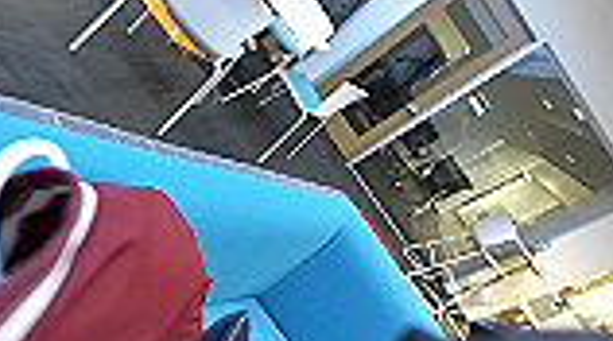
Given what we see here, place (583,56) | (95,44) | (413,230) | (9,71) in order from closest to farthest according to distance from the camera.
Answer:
1. (9,71)
2. (95,44)
3. (583,56)
4. (413,230)

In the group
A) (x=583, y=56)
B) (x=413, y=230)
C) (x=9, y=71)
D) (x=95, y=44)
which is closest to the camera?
(x=9, y=71)

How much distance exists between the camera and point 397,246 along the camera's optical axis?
3.262m

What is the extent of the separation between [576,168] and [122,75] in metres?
3.490

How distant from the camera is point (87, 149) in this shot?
1.101 feet

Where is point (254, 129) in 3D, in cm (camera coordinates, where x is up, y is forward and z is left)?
(27.5, 235.1, 35.5)

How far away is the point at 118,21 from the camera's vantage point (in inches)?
72.05

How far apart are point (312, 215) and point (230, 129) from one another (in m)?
1.517

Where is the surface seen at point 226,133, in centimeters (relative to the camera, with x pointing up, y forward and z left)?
(21.8, 205.0, 47.1)

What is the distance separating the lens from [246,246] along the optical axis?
1.953 ft

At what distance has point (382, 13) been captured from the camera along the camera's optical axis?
3233mm

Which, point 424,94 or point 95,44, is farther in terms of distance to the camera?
point 424,94

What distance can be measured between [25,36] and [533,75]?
3.385m

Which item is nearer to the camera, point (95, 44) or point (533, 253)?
point (95, 44)

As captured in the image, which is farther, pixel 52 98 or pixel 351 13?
pixel 351 13

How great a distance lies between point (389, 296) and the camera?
815 mm

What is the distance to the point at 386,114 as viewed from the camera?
3.445 m

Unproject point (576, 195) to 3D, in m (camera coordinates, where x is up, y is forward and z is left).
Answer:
(-0.222, 3.101, -2.351)

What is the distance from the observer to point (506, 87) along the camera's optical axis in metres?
3.038

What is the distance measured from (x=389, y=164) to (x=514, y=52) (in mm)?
1477

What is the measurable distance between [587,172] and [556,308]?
1174 mm

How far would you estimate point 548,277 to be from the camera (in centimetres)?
307.8

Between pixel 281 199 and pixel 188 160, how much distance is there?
207 mm
